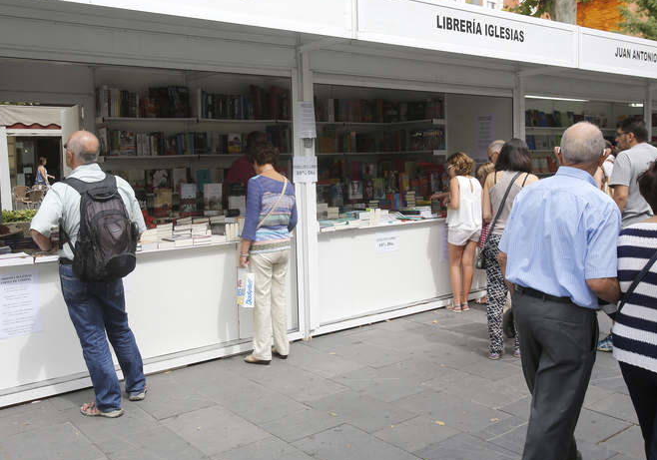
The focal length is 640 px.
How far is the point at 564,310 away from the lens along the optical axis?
8.80 feet

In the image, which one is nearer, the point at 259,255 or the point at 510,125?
the point at 259,255

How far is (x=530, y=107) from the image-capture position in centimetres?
851

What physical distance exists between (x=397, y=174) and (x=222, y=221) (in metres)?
3.39

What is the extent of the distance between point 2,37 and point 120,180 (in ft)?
3.87

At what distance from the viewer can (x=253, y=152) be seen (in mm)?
4977

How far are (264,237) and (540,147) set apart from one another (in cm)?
596

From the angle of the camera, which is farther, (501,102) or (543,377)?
(501,102)

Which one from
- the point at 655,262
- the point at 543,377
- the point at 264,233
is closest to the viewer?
the point at 655,262

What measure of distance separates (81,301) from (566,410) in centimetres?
277

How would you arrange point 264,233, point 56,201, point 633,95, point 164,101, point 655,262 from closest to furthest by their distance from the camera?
1. point 655,262
2. point 56,201
3. point 264,233
4. point 164,101
5. point 633,95

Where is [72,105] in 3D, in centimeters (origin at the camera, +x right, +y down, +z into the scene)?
(-271, -132, 674)

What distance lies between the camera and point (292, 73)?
17.9 feet

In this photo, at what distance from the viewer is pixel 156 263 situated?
4851 millimetres

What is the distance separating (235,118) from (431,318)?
311 cm

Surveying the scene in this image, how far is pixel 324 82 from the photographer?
5.69m

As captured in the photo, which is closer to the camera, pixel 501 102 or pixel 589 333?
pixel 589 333

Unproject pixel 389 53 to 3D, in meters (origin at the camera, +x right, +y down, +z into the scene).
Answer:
(0.57, -1.65, 5.97)

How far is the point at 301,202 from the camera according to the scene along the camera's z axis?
5.56 m

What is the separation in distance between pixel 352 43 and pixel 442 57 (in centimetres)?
131

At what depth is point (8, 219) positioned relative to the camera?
6.57 meters

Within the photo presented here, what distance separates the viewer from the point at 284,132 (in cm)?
730

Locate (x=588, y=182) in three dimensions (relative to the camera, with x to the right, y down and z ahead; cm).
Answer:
(111, -20, 276)
